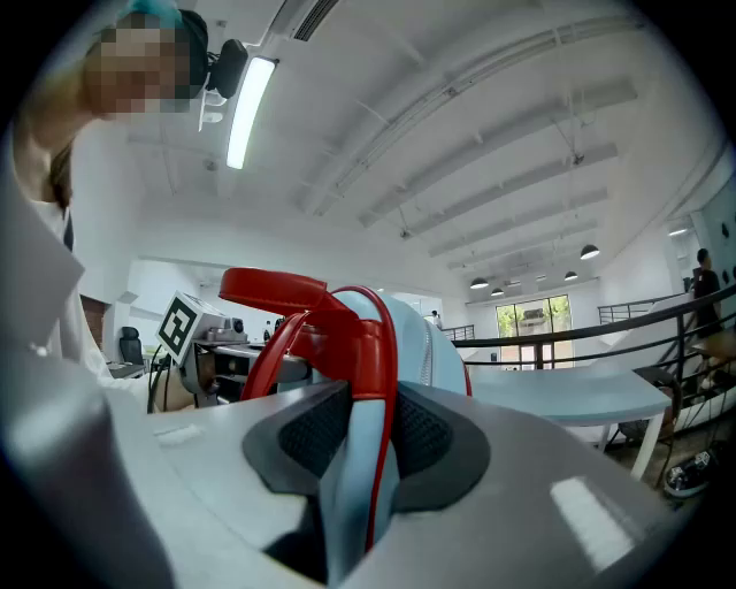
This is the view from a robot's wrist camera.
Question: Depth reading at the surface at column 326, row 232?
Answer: 3.57 metres

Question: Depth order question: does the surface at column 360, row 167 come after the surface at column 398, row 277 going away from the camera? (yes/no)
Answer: no

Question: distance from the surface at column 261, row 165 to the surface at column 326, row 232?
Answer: 1.80 metres

